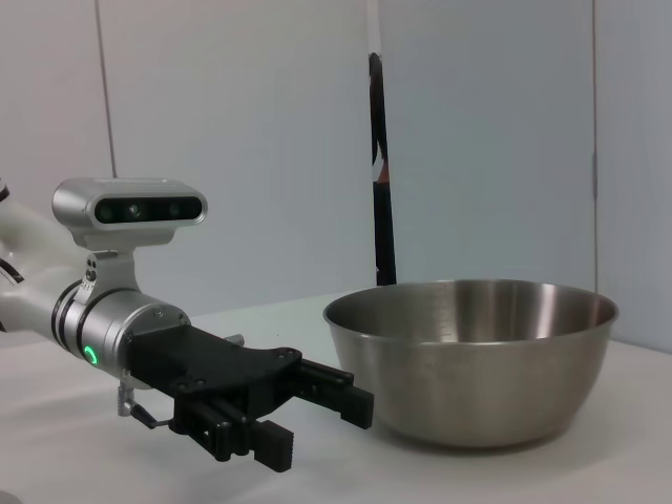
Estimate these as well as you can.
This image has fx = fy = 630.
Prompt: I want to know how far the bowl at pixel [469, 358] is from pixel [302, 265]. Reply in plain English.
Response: The actual distance between the bowl at pixel [469, 358] and pixel [302, 265] is close to 61.8 centimeters.

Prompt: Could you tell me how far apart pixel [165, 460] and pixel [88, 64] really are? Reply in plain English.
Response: The segment joining pixel [165, 460] and pixel [88, 64] has a length of 55.3 centimeters.

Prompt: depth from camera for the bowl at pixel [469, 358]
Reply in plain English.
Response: The image puts the bowl at pixel [469, 358] at a depth of 40.2 centimeters.

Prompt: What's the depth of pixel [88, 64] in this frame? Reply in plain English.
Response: The z-distance from the camera to pixel [88, 64] is 80.9 centimeters.

